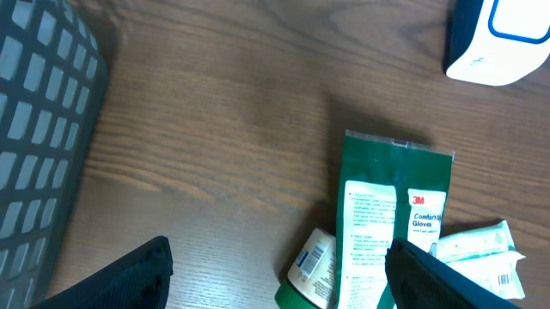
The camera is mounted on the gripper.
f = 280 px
With a left-right mirroring error, which side of the gripper would the teal packet located at (394, 184) show up on in the camera image, left or right? Return JSON. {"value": "left"}
Working up from the photo's lower edge, would the barcode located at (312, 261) be met sooner than the teal packet located at (394, 184)? Return JSON. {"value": "yes"}
